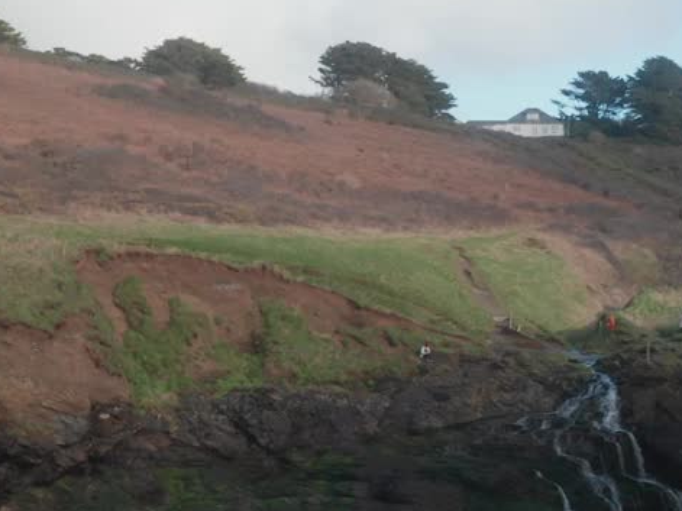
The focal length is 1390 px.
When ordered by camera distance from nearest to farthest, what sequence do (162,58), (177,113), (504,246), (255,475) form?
(255,475), (504,246), (177,113), (162,58)

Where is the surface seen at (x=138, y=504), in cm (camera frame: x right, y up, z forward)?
(-269, -334, 1890)

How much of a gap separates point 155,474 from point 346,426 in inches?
111

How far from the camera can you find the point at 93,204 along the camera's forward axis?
99.2 feet

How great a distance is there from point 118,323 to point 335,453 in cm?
386

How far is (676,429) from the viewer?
19404 mm

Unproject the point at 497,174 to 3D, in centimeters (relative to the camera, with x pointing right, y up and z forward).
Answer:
(513, 267, 4556)

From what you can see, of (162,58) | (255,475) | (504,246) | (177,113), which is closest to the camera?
(255,475)

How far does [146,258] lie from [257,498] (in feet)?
16.6

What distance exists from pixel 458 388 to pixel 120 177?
49.9 feet

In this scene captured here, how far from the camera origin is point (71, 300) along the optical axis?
68.3 feet

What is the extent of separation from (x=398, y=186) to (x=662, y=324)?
16.6 m

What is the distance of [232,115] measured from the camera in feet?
147

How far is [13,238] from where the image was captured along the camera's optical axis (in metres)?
22.4

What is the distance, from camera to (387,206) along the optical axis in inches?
1472

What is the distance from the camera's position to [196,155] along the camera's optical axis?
3786 centimetres

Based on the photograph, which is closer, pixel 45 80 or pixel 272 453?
pixel 272 453

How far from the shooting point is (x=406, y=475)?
19341 millimetres

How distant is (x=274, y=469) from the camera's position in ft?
64.1

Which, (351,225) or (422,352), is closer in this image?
(422,352)

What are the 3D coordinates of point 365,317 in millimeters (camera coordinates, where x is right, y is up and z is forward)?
(412, -1029, 23018)

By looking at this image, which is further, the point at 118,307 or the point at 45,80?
the point at 45,80

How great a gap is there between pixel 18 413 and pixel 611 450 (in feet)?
26.7
